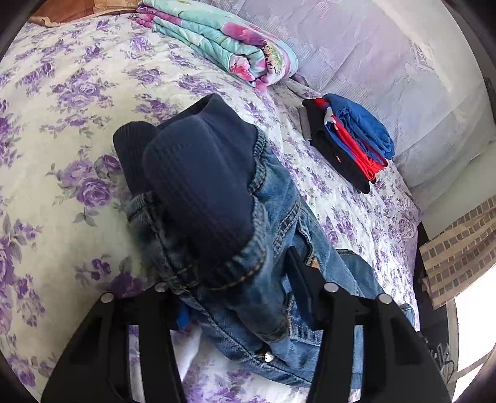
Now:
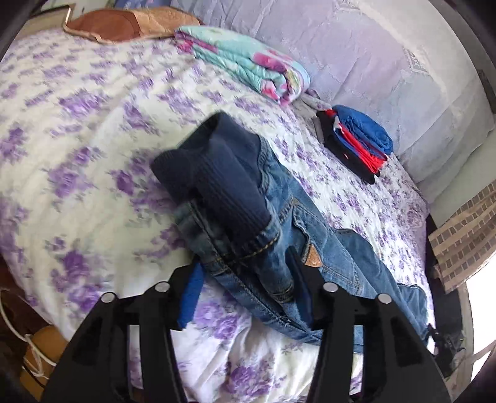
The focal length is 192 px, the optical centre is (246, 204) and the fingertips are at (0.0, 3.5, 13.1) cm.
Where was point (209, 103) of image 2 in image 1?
[133, 84]
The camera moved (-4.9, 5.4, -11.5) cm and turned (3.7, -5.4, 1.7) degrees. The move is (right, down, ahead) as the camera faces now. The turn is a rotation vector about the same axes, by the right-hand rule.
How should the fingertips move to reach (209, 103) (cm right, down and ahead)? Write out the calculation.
Same point in image 1: (133, 84)
Lens distortion: too large to triangulate
Depth by eye ~ 27.7 cm
Right of the camera ~ -5.9 cm
Down from the camera ~ -16.5 cm
Offset = (right, down, depth) - fingertips = (-5.9, -16.5, 27.7) - (0.0, 3.5, 13.1) = (-5.9, -20.0, 14.6) cm
Between the fingers? no
